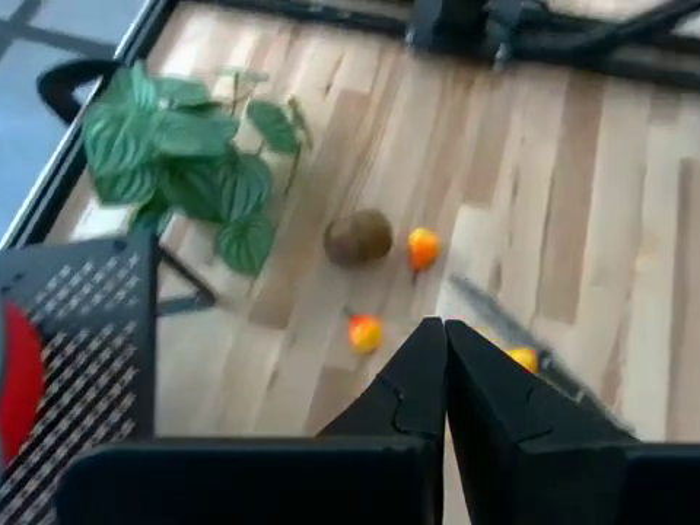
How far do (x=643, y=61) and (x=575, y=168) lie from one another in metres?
0.16

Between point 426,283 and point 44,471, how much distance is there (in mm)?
321

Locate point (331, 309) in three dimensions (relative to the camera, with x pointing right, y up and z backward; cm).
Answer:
(-1.7, -4.6, -46.0)

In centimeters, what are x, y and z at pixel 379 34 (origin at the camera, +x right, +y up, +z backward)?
(3.7, 28.0, -57.9)

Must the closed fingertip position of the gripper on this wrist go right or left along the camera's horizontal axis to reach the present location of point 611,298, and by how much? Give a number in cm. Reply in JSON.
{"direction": "right", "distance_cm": 23.3}

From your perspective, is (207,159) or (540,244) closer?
(207,159)

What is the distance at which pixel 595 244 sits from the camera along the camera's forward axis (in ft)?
1.50

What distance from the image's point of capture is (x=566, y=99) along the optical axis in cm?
52.1

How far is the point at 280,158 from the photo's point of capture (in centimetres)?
47.3

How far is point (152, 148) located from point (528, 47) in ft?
1.37

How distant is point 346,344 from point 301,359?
44 mm

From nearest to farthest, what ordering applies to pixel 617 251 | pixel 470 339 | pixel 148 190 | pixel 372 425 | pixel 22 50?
1. pixel 372 425
2. pixel 470 339
3. pixel 148 190
4. pixel 617 251
5. pixel 22 50

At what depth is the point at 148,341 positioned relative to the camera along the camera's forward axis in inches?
12.72

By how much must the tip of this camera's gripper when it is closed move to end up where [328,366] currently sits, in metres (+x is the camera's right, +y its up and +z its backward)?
(-0.040, -0.076, -0.332)

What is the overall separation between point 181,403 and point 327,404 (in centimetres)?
13.2

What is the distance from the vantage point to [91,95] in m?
0.56

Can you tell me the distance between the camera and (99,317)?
1.090 ft

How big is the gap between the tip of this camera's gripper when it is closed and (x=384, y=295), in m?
0.35

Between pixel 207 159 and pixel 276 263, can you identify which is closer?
pixel 207 159

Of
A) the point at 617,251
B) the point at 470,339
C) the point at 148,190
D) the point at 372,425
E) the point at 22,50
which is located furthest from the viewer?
the point at 22,50

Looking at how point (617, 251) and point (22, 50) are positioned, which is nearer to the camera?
point (617, 251)

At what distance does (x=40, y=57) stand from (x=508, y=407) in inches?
86.35

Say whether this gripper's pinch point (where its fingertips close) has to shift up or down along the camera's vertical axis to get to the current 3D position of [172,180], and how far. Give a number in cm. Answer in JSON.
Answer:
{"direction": "up", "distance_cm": 8.7}

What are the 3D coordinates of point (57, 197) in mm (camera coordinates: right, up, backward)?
(-304, 68, -524)

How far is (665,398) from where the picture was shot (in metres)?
0.40

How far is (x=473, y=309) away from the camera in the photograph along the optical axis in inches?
17.51

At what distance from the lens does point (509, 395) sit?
0.221 feet
